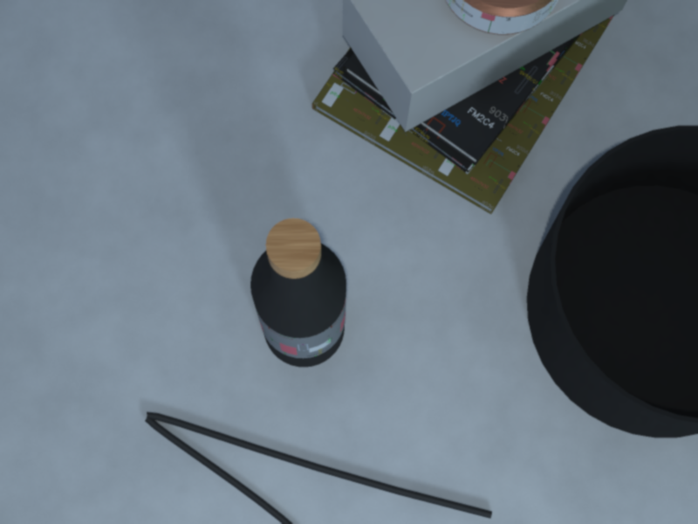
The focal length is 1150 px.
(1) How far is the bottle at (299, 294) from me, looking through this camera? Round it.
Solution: around 0.68 m
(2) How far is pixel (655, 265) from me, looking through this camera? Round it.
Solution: around 0.86 m
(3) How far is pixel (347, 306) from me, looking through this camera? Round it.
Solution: around 0.86 m
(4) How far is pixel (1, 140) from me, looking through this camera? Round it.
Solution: around 0.89 m
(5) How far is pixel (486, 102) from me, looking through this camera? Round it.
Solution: around 0.86 m
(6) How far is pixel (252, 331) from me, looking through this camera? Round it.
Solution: around 0.85 m
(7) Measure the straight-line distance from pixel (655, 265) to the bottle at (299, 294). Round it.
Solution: around 0.32 m
